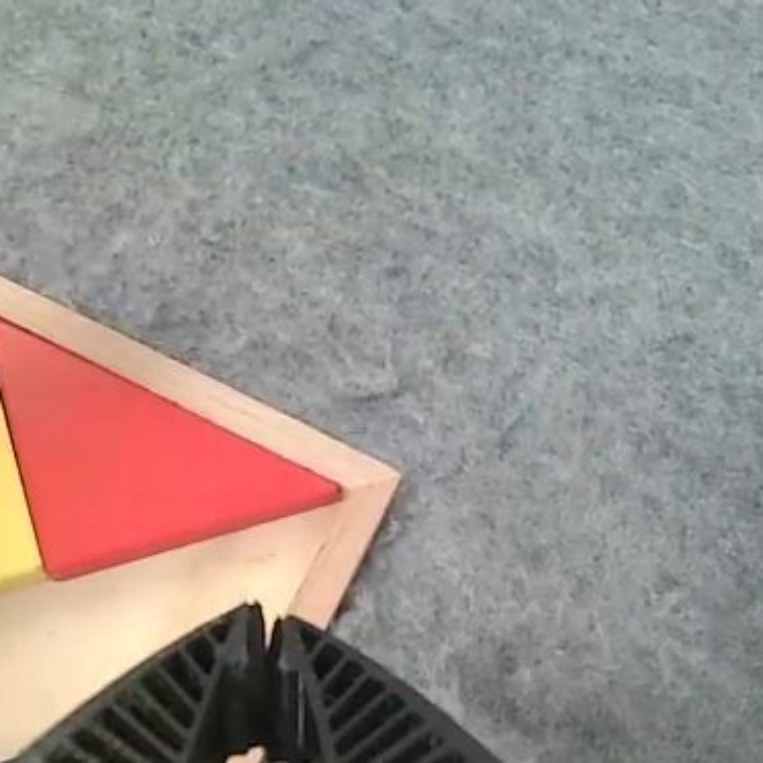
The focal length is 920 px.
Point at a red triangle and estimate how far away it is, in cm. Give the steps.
Pixel: (127, 475)
Endpoints: (77, 575), (165, 400)
Apparent size = √((165 − 77)² + (575 − 400)²) = 196 px
True size ≈ 4.6 cm
Distance from the camera = focal length × true size / apparent size = 920 × 4.6 / 196 = 21.6 cm
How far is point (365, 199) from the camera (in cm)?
25.9
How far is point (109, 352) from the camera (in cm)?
22.4
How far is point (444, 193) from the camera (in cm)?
26.3
